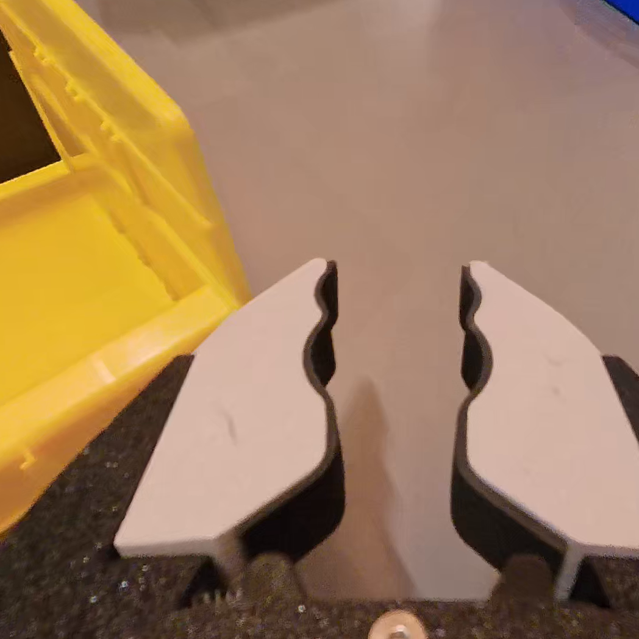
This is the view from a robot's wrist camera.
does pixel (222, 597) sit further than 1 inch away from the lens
Yep.
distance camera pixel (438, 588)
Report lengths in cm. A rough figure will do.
15 centimetres.
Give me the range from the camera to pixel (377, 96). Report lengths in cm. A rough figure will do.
28 centimetres.
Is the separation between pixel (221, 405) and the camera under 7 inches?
Yep.
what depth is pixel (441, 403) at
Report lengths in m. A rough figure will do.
0.18 metres.
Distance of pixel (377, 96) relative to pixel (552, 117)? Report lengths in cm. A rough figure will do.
10 centimetres.
